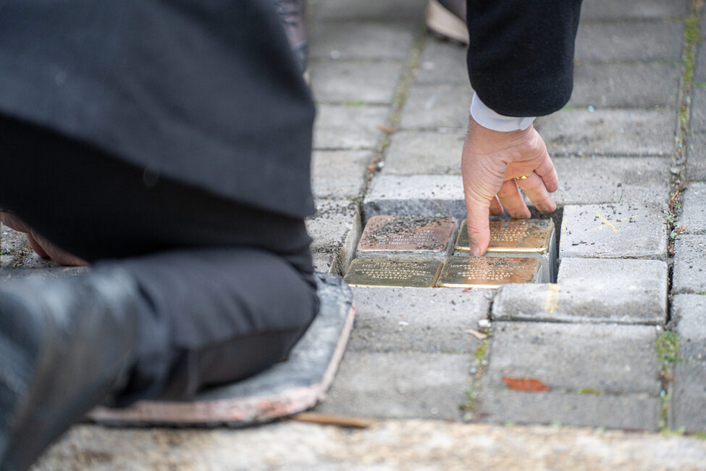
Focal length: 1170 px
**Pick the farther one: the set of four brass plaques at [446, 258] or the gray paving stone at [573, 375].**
the set of four brass plaques

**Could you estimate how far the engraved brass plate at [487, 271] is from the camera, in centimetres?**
118.1 cm

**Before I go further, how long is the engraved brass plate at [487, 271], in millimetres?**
101 mm

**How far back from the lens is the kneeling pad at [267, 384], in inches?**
37.4 in

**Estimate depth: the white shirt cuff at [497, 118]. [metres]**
1.111 m

